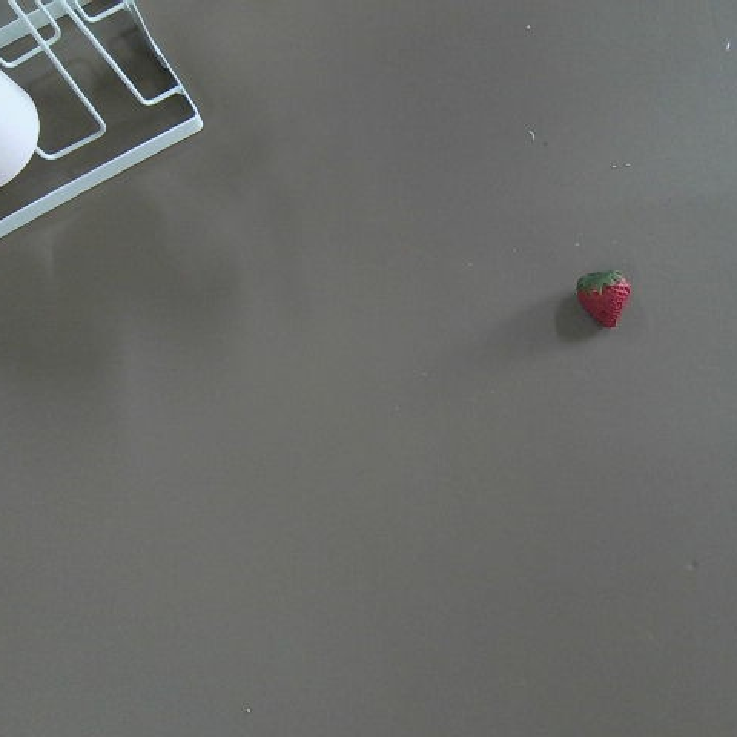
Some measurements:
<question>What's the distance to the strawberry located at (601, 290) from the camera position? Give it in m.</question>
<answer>0.444</answer>
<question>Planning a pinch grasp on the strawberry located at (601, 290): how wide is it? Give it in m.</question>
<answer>0.030</answer>
